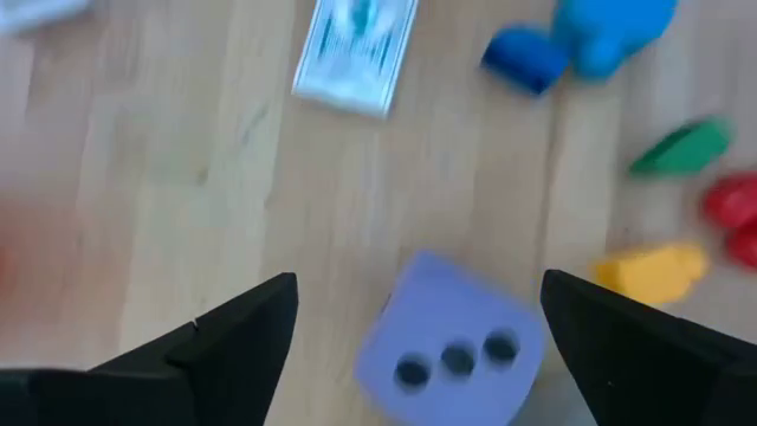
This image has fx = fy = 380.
Trimming a strip off just one side edge, which side, left or right, would you crop to cut out the yellow block at pixel <653, 276> but keep the purple dotted die at pixel <451, 355>? Return JSON. Answer: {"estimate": "right"}
Which way, right or left in the image, would the purple dotted die at pixel <451, 355> be shoved if the yellow block at pixel <653, 276> were pushed straight into it? Return JSON. Answer: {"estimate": "left"}
After rotating the image 180 degrees, would the yellow block at pixel <653, 276> be shown lower than the purple dotted die at pixel <451, 355>? Return JSON. Answer: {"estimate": "yes"}
